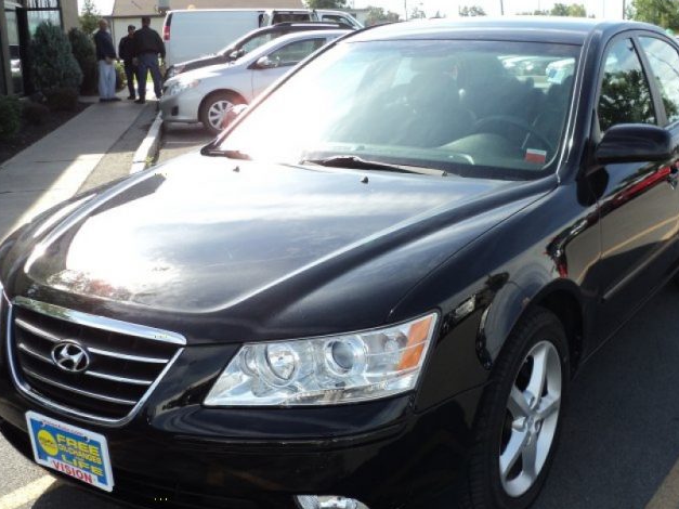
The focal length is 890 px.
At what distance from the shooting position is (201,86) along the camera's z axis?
13.9 m

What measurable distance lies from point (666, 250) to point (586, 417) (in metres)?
0.99

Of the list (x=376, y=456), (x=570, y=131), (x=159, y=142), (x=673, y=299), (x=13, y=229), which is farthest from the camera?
(x=159, y=142)

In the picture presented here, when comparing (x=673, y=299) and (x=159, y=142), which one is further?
(x=159, y=142)

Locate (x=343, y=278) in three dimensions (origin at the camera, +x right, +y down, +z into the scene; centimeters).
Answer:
(1, 7, 263)

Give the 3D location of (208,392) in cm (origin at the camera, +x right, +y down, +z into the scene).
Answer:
(-36, 38, 243)

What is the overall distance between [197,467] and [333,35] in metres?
12.5

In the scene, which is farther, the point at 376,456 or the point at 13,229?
the point at 13,229

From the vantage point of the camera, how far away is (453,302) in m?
2.60

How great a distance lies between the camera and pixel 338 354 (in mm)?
2446

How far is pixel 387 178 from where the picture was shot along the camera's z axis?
3.50 metres

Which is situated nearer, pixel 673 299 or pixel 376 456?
pixel 376 456

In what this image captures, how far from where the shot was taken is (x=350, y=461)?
7.81ft

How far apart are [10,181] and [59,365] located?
8256mm

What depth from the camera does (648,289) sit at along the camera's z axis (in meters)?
4.21

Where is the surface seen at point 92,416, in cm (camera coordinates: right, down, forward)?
(-71, 46, 257)

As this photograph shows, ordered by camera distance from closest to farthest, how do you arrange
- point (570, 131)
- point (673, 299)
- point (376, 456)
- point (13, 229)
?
1. point (376, 456)
2. point (570, 131)
3. point (673, 299)
4. point (13, 229)

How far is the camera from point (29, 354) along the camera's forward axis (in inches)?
109

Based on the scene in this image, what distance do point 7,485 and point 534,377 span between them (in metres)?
2.02

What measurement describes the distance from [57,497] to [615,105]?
9.21 feet

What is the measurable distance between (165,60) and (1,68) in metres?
5.20

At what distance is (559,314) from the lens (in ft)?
10.8

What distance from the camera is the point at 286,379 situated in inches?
95.9
